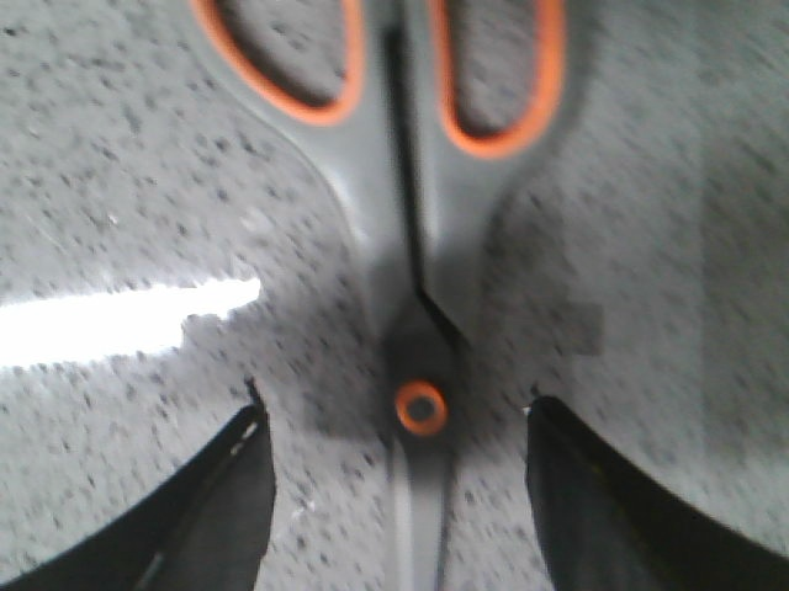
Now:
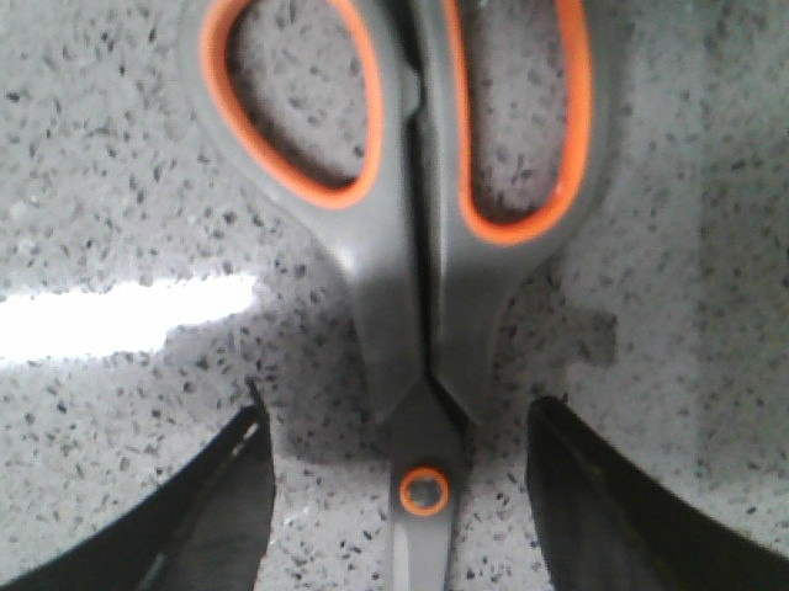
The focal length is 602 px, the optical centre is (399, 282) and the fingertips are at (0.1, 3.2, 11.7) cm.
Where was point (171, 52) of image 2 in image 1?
out of view
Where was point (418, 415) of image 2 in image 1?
[411, 332]
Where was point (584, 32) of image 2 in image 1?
out of view
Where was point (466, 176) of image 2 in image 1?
[444, 88]
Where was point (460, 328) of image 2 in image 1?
[448, 245]
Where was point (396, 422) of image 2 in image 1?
[390, 340]
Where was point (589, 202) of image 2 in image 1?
[565, 114]
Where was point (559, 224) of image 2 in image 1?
[536, 136]
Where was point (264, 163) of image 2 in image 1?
[250, 82]
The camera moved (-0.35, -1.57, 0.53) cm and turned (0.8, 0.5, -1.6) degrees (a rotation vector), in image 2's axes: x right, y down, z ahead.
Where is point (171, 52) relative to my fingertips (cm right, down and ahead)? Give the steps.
In image 1: out of view, so can't triangulate
Estimated depth ≈ 11.9 cm
Right of the camera = (x - centre x) · depth / focal length = (171 - 399) · 11.9 / 602 = -4.5 cm
Down from the camera = (y - centre y) · depth / focal length = (52 - 282) · 11.9 / 602 = -4.5 cm
Offset = (right, down, depth) - fingertips = (-4.5, -4.5, 11.9) - (0.1, 3.2, 11.7) = (-4.6, -7.7, 0.2) cm
Between the fingers? no
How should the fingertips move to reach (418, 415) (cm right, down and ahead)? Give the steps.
In image 1: (411, 332)
Lens distortion: small
Without the rotation = (411, 332) rotated by (-0.8, -0.5, 1.6) degrees = (404, 341)
Disparity in y = 341 - 415 = -74 px
Pixels from centre = 341 - 282 = 59 px
Depth = (focal length · move down - pixels from centre · move ahead) / disparity = (602 · (-1.57) - 59 · 0.53) / (-74) = (-945.14 - 31.27) / (-74) = -976.41 / (-74) = 13.2 cm
Right of the camera = (x - centre x) · depth / focal length = (418 - 399) · 13.2 / 602 = 0.4 cm
Down from the camera = (y - centre y) · depth / focal length = (415 - 282) · 13.2 / 602 = 2.9 cm
Offset = (right, down, depth) - fingertips = (0.4, 2.9, 13.2) - (0.1, 3.2, 11.7) = (0.3, -0.3, 1.5) cm
Between the fingers? maybe
